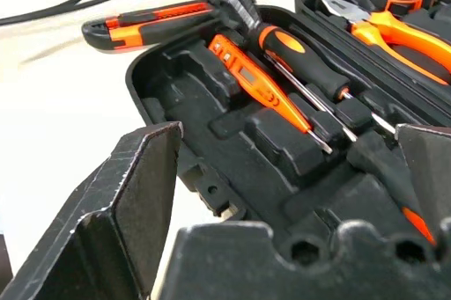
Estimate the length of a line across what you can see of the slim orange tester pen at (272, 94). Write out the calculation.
Physical size ~ 1.5 cm
Edge pixels: (263, 104), (279, 88)
Size in pixels = sqrt((279 - 263)**2 + (104 - 88)**2) = 23 px
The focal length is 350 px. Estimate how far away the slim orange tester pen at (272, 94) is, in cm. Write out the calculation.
Distance = focal length * physical size / size in pixels = 350 * 1.5 / 23 = 22.8 cm
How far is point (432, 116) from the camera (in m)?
0.21
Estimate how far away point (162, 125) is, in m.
0.09
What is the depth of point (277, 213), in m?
0.18
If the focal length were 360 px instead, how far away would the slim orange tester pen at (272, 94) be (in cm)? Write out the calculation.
Distance = focal length * physical size / size in pixels = 360 * 1.5 / 23 = 23.5 cm
